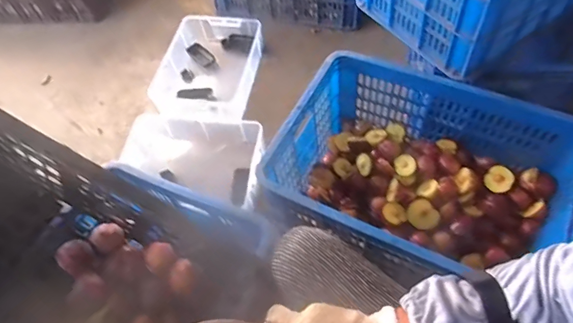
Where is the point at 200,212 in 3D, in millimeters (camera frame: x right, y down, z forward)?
(-155, 92, 728)

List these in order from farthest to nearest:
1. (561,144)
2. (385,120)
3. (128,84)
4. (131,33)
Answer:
1. (131,33)
2. (128,84)
3. (385,120)
4. (561,144)

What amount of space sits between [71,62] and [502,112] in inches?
52.42

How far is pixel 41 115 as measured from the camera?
125.7 centimetres

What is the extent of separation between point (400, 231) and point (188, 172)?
586mm

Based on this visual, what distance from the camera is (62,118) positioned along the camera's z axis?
4.079 feet

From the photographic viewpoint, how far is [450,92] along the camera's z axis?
2.635 feet

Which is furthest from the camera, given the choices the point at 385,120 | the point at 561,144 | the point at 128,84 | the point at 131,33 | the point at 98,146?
the point at 131,33

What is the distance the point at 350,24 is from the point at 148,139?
0.731m

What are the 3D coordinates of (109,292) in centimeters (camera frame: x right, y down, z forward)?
(-28.8, 21.3, 65.6)

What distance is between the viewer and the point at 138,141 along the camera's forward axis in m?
1.111

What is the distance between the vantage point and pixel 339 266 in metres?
0.501

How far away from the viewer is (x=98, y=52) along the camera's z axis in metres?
1.380

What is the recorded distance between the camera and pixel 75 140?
3.894 ft

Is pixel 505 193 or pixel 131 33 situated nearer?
pixel 505 193

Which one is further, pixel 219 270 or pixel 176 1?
pixel 176 1

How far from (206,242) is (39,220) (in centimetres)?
27.9

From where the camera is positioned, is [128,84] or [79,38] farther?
[79,38]

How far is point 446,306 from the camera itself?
36.7 cm

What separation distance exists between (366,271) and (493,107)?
0.479 metres

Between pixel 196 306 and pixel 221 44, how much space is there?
90.8cm

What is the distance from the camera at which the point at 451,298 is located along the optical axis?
14.64 inches

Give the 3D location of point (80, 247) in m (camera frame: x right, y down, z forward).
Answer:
(-0.336, 0.140, 0.660)
